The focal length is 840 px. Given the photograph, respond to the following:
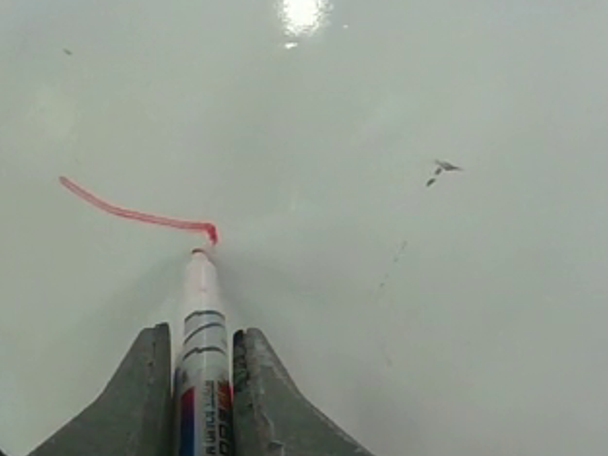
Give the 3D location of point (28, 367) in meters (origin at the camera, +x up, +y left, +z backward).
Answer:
(-0.039, 0.076, -0.225)

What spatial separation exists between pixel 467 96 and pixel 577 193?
0.099 feet

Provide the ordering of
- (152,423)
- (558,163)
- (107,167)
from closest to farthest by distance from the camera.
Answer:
(152,423), (558,163), (107,167)

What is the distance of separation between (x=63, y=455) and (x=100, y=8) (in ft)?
0.424

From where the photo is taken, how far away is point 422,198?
187 mm

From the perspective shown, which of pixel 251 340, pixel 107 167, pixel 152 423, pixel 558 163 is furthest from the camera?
pixel 107 167

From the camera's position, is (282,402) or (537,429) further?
(537,429)

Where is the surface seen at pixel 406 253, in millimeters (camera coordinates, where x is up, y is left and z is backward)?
(-6, -22, -192)

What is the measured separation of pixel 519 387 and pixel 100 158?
0.112m

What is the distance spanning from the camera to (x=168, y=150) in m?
0.196

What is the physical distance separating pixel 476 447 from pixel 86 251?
0.107 metres

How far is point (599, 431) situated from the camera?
194 millimetres

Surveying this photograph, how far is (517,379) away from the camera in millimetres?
195

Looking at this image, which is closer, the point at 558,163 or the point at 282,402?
the point at 282,402

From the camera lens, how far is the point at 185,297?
17.8cm

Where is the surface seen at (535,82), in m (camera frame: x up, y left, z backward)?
(0.029, -0.046, -0.175)

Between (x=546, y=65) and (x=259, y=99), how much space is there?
0.196 ft

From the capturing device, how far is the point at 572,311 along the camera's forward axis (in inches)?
7.38

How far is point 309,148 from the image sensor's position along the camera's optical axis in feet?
0.621

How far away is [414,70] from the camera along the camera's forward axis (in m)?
0.179

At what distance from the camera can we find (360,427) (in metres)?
0.207

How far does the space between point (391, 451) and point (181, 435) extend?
101mm

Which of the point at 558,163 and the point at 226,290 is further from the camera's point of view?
the point at 226,290
